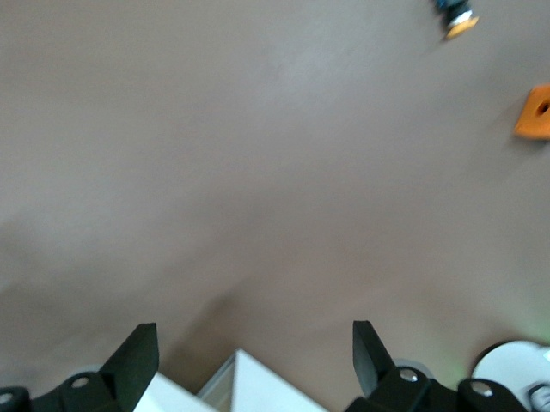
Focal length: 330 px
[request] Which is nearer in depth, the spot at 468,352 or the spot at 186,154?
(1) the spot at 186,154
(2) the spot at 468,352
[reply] (1) the spot at 186,154
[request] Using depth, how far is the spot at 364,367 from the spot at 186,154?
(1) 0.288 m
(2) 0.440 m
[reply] (2) 0.440 m
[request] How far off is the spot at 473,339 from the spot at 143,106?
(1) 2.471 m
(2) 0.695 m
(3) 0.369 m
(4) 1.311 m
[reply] (2) 0.695 m
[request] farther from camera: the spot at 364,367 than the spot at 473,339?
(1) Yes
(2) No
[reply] (2) No
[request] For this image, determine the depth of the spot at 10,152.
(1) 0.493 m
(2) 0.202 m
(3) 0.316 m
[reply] (1) 0.493 m
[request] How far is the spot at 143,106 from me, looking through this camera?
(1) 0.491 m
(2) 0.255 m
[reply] (1) 0.491 m
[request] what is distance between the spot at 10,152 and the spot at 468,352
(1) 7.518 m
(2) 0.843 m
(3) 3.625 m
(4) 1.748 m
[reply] (2) 0.843 m
